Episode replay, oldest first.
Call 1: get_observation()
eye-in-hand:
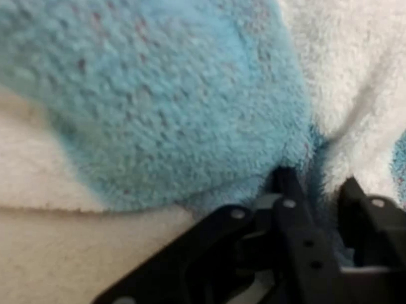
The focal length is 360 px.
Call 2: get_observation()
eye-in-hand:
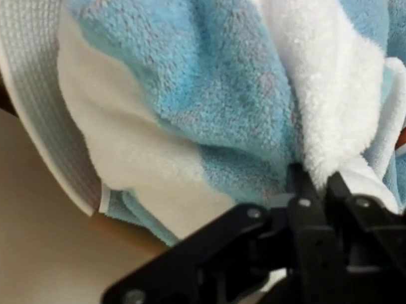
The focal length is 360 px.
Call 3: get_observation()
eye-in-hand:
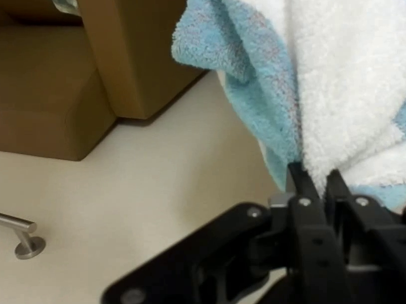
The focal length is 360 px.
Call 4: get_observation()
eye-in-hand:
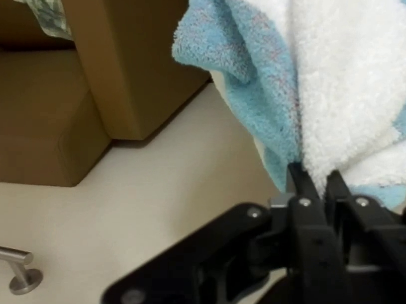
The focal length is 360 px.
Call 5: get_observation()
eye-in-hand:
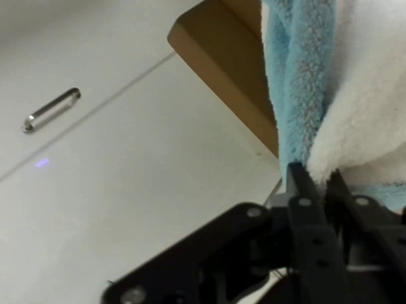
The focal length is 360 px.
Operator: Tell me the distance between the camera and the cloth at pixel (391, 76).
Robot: Roughly 0.14 meters
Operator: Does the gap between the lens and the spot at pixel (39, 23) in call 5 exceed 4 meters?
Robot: No
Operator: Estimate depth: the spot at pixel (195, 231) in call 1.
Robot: Roughly 0.11 meters
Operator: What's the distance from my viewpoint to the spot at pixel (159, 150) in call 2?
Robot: Roughly 0.19 meters
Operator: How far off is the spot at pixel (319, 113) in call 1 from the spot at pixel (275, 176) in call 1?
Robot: Roughly 0.03 meters
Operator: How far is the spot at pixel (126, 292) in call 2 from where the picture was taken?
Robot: Roughly 0.09 meters
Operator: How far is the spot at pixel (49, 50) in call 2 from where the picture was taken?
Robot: Roughly 0.35 meters
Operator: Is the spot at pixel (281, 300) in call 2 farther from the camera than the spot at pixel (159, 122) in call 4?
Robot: No
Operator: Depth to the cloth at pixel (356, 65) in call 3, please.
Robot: Roughly 0.14 meters
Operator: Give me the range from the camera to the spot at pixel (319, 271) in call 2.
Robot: Roughly 0.08 meters
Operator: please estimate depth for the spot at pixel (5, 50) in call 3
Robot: Roughly 1.15 meters
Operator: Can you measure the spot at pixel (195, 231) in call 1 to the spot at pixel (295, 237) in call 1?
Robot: Roughly 0.03 meters
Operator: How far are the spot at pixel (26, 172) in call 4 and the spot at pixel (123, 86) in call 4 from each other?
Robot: Roughly 0.30 meters
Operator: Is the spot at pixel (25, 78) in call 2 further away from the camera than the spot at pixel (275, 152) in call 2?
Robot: Yes
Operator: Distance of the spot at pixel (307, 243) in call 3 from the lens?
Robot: Roughly 0.09 meters
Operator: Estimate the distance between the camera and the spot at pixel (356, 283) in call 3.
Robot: Roughly 0.09 meters
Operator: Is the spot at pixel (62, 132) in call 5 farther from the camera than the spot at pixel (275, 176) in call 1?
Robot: Yes
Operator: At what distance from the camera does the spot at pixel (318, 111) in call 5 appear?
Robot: Roughly 0.15 meters
